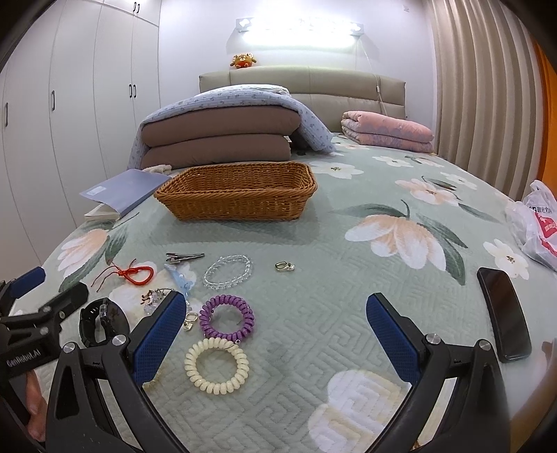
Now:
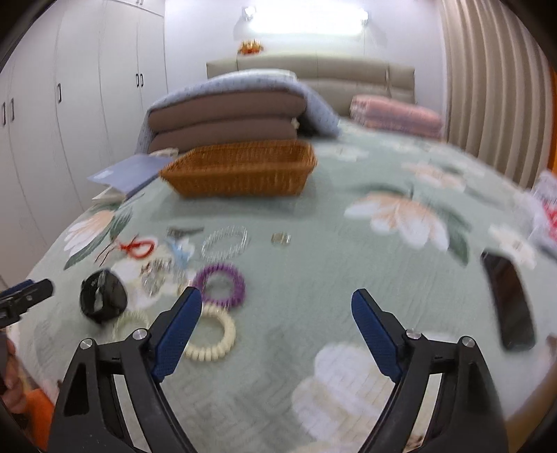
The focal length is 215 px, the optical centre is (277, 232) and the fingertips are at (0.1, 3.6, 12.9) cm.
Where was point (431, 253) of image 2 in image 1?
[431, 274]
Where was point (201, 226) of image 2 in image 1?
[201, 252]
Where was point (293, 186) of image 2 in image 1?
[293, 210]
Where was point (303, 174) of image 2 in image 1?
[303, 198]
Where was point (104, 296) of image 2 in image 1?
[106, 326]
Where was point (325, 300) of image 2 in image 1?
[333, 328]
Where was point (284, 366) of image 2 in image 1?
[298, 395]
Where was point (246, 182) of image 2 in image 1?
[246, 205]
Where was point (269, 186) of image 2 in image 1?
[269, 210]
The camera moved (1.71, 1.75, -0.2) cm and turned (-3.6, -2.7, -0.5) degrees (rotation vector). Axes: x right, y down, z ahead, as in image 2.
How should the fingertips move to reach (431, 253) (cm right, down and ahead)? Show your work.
In image 1: (431, 274)
Lens distortion: too large to triangulate
Depth: about 22.4 cm
Right of the camera: about 19.9 cm
Down from the camera: about 2.8 cm
From the fingertips = (right, down, depth) - fingertips = (19.9, 2.8, 22.4) - (0.1, 3.6, 12.9) = (19.8, -0.8, 9.5) cm
Between the fingers? no
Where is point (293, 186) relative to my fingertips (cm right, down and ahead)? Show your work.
In image 1: (293, 210)
Lens distortion: small
Corrected for the turn = (293, 210) rotated by (3.6, 2.7, 0.5) degrees = (304, 196)
Parallax in x = 304 - 293 = 11 px
Pixels from centre = 304 - 277 = 27 px
Depth = (focal length * move right - pixels from centre * move ahead) / parallax = (215 * 1.71 - 27 * (-0.2)) / 11 = (367.65 - (-5.4)) / 11 = 373.05 / 11 = 33.9 cm
Right of the camera = (x - centre x) * depth / focal length = (293 - 277) * 33.9 / 215 = 2.5 cm
Down from the camera = (y - centre y) * depth / focal length = (186 - 232) * 33.9 / 215 = -7.3 cm
From the fingertips = (right, down, depth) - fingertips = (2.5, -7.3, 33.9) - (0.1, 3.6, 12.9) = (2.4, -10.9, 21.0) cm
Between the fingers? no
